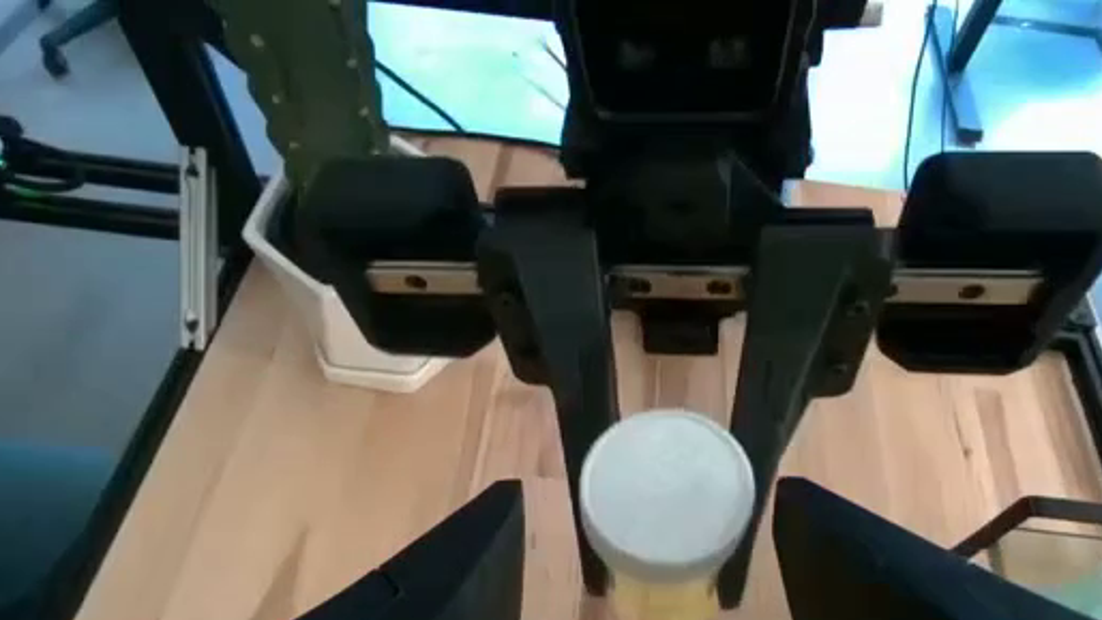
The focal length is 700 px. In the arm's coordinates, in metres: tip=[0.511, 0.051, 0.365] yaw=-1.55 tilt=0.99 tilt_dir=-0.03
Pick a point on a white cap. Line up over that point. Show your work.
White cap: at (669, 490)
Spot straight below the gripper: (660, 505)
Gap right in the picture ≈ 0.001 m
Gap up in the picture ≈ 0.000 m
Picture right, in the arm's axes = (cos(yaw), sin(yaw)) = (cos(-1.55), sin(-1.55)) = (0.021, -1.000)
Picture up, in the arm's axes = (-sin(yaw), cos(yaw)) = (1.000, 0.021)
Move = gap right × picture right + gap up × picture up = 0.001 × (0.021, -1.000) + 0.000 × (1.000, 0.021) = (0.000, -0.001) m
New position = tip + move = (0.511, 0.051) + (0.000, -0.001) = (0.511, 0.050) m
Distance to move = √(0.000² + (-0.001)²) = 0.001 m
Lined up already (within 0.02 m)? 0.001 < 0.02, so yes
